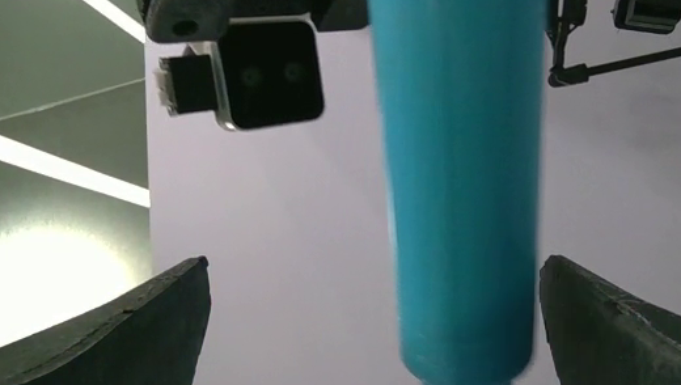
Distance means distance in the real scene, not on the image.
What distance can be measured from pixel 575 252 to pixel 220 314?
529 millimetres

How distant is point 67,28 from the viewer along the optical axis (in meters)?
1.223

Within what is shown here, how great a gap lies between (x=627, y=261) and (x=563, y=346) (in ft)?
2.192

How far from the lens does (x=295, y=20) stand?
9.24 inches

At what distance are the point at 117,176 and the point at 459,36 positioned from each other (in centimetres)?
108.9

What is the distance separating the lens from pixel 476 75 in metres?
0.100

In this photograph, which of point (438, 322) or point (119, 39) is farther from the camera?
point (119, 39)

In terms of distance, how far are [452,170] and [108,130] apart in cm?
113.0

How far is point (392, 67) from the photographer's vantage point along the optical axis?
4.17 inches

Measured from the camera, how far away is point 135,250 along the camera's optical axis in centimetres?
104.0

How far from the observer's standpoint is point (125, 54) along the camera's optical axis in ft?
3.785

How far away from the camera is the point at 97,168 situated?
111.5 centimetres

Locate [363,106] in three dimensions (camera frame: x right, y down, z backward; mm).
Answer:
(37, -132, -872)

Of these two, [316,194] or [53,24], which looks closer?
[316,194]

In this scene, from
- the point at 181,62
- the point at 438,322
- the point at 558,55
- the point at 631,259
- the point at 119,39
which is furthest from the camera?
the point at 119,39

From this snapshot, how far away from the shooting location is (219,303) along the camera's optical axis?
881 millimetres

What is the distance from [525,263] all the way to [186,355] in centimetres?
8.0

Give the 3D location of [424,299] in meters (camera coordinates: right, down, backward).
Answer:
(0.018, 0.022, -0.117)

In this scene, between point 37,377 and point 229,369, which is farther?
point 229,369

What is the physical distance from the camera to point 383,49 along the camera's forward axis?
10.7cm

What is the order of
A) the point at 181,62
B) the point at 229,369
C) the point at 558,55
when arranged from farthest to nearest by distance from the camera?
1. the point at 229,369
2. the point at 558,55
3. the point at 181,62

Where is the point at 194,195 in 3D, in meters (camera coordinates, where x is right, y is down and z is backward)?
(-0.236, 0.006, -0.939)

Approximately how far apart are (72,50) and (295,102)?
113.2 centimetres
